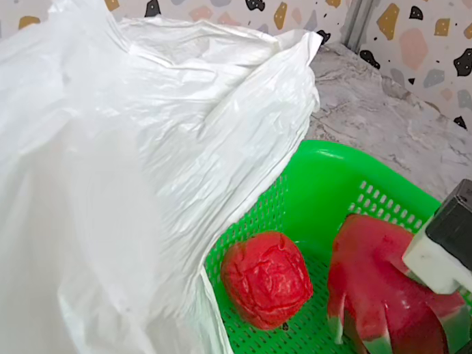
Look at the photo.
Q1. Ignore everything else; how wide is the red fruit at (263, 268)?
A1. Somewhere near 6.3 cm.

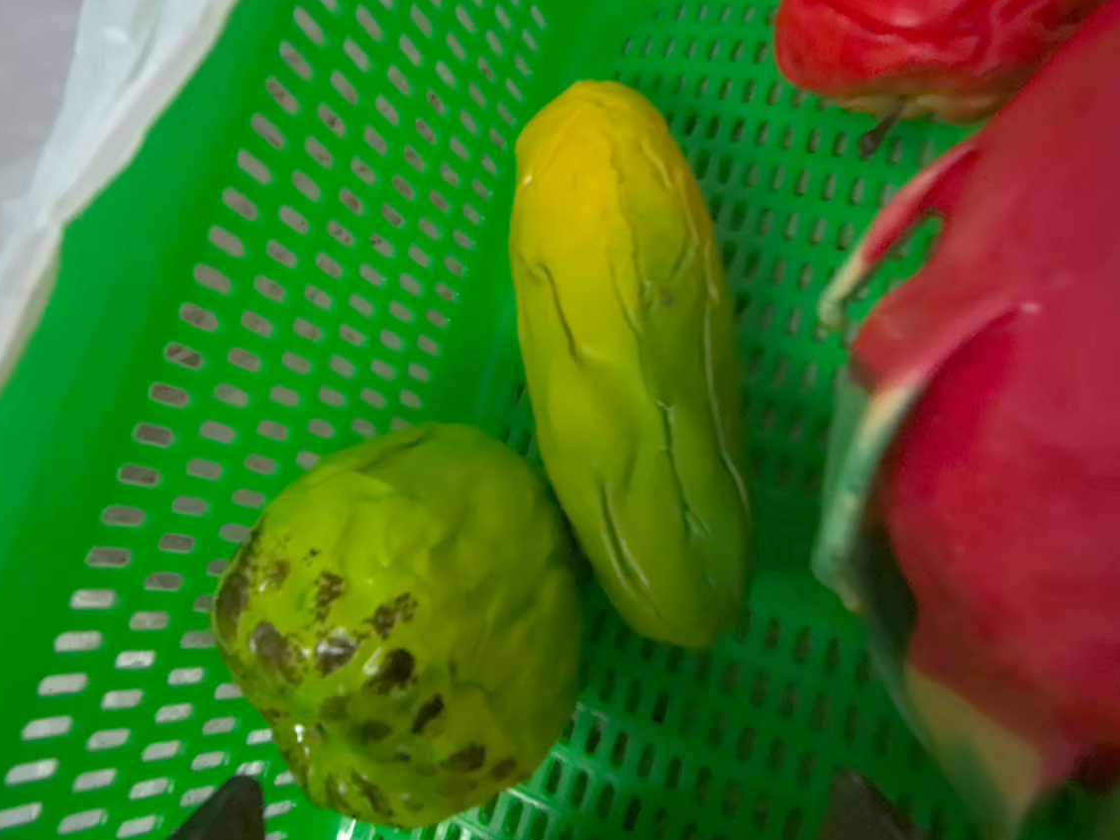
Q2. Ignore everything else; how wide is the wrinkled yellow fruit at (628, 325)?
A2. Somewhere near 4.3 cm.

